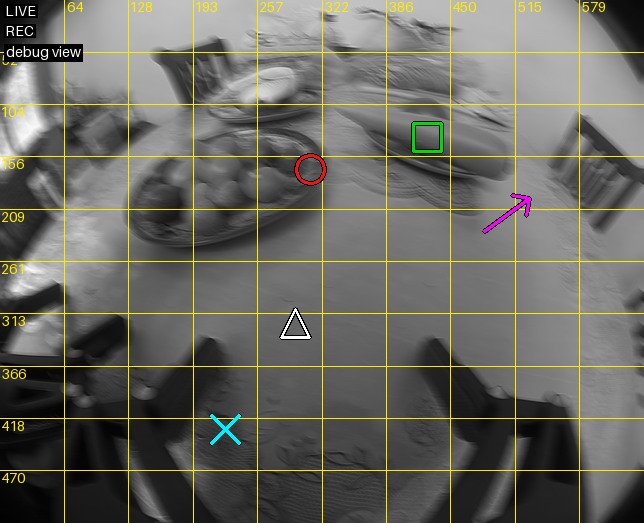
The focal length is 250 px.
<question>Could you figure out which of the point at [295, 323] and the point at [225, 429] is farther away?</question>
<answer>point at [295, 323]</answer>
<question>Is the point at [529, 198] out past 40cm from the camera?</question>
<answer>No</answer>
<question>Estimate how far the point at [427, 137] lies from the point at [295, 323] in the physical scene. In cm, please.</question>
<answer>19</answer>
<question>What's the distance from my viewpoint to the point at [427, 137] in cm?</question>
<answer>19</answer>
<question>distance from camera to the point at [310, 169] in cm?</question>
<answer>19</answer>
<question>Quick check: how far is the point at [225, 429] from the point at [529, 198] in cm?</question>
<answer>35</answer>
